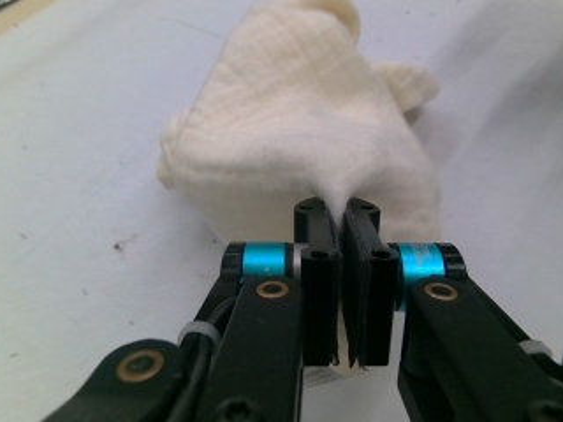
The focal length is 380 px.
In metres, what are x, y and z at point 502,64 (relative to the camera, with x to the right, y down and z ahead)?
(0.147, -0.098, 0.247)

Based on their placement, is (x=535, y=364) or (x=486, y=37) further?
(x=486, y=37)

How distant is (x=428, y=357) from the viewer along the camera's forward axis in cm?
6.2

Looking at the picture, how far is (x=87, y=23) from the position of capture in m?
0.32

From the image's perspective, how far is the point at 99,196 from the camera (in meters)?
0.22

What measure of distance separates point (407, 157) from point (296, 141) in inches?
2.22

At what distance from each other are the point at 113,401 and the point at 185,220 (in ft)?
0.53

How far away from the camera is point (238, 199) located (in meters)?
0.14

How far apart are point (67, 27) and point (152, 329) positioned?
0.28 meters

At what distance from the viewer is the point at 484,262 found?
17.8 centimetres

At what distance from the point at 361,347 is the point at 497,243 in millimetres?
135

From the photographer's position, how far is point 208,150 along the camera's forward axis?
0.14m

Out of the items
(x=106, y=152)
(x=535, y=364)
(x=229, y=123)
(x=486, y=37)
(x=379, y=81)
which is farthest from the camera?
(x=486, y=37)

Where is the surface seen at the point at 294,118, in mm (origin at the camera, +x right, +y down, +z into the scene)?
(5, -35, 146)

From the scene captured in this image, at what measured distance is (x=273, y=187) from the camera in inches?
5.14

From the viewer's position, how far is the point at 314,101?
0.16 m

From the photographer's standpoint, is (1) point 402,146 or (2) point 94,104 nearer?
(1) point 402,146

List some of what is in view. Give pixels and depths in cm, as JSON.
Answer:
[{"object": "cloth", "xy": [310, 132], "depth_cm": 13.5}]
